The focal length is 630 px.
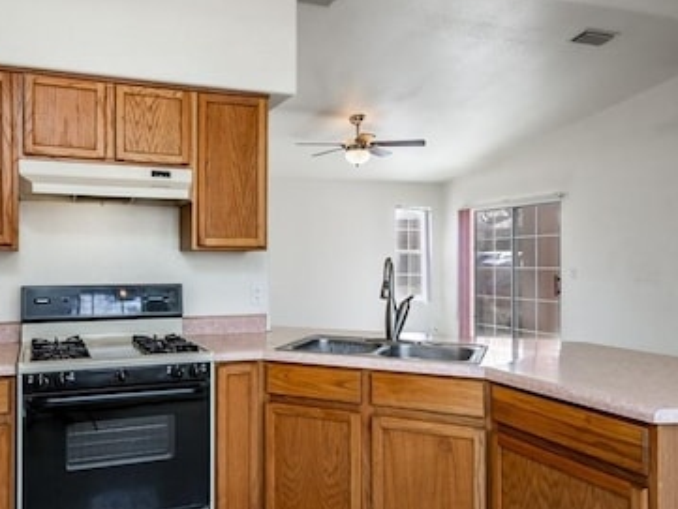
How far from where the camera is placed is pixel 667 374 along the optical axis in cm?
222

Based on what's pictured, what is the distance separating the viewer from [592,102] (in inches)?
252

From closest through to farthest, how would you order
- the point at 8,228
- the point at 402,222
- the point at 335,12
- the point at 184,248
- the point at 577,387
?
the point at 577,387 → the point at 8,228 → the point at 184,248 → the point at 335,12 → the point at 402,222

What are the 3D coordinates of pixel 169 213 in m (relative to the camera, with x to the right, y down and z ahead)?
(-0.87, -0.21, 3.15)

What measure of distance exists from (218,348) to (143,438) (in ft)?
1.73

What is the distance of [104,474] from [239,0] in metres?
2.24

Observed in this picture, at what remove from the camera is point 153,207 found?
10.2 ft

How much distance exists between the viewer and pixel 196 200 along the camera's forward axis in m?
2.93

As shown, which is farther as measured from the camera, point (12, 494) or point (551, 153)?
point (551, 153)

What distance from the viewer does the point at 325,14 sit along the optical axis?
14.4ft

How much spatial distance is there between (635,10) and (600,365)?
3.21 metres

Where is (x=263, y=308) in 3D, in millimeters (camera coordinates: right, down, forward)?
(-417, 298, 3391)

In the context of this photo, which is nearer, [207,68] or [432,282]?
[207,68]

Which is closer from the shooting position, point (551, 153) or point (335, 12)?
point (335, 12)

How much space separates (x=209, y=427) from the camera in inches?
99.8

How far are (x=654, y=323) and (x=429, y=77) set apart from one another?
2.97m

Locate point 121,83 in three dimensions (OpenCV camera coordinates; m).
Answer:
(-0.99, -0.77, 2.78)

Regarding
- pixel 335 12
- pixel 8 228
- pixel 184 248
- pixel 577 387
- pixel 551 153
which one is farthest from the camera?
pixel 551 153

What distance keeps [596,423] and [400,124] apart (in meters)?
4.90

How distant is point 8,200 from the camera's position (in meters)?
2.53

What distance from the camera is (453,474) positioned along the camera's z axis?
2399 millimetres

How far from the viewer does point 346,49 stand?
4855mm

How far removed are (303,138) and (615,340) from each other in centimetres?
361
